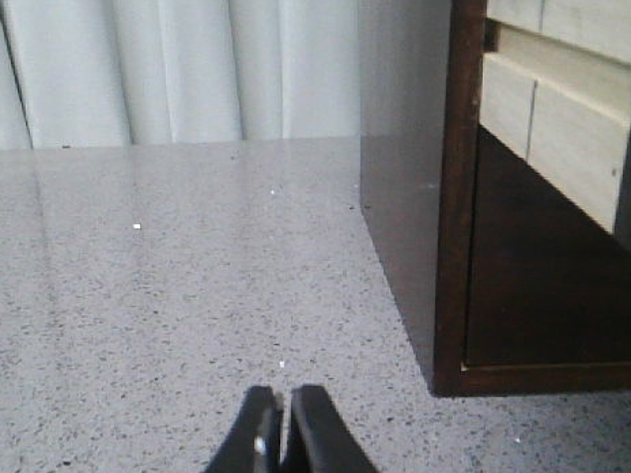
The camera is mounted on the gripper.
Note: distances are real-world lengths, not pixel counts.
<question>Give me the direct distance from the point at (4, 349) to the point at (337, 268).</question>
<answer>~192mm</answer>
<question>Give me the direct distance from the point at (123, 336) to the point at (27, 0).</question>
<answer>~464mm</answer>
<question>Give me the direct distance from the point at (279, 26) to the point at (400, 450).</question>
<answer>~536mm</answer>
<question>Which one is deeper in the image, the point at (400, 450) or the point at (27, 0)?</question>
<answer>The point at (27, 0)</answer>
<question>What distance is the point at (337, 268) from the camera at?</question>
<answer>~413mm</answer>
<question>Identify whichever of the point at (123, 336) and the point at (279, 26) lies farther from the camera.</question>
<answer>The point at (279, 26)</answer>
